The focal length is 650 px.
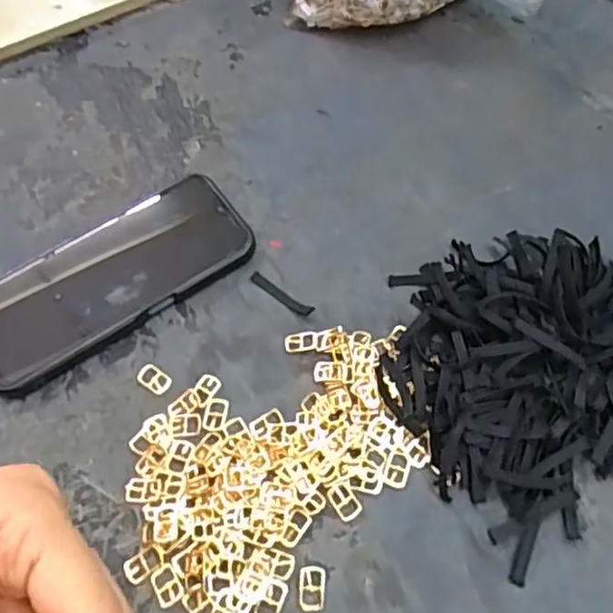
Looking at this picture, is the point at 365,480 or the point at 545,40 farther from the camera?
the point at 545,40

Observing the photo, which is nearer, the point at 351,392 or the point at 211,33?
the point at 351,392

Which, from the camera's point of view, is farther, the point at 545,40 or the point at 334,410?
the point at 545,40

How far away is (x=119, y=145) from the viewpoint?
470mm

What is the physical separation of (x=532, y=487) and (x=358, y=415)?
0.093 metres

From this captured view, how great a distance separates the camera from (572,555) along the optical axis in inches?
12.16

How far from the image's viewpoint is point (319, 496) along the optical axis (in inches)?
13.17

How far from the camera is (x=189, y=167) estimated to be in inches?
18.00

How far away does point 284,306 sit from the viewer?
39.3 cm

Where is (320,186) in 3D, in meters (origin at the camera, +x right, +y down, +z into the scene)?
(0.009, -0.081, 0.434)

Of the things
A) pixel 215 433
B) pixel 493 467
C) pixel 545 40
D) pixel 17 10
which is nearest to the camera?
pixel 493 467

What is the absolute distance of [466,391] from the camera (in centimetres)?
33.8

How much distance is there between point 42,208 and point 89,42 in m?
0.172

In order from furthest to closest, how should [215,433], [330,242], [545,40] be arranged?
[545,40], [330,242], [215,433]

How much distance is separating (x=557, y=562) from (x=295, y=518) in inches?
4.89

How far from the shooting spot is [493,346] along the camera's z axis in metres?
0.341

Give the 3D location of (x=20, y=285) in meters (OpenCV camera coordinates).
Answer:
(-0.174, -0.014, 0.415)

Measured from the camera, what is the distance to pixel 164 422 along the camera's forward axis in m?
0.363

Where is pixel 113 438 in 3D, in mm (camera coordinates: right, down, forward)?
(-101, 69, 365)

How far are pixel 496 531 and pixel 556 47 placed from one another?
0.361 meters

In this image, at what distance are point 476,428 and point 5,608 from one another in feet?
0.709

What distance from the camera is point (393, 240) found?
1.321ft

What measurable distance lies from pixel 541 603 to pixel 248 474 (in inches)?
5.84
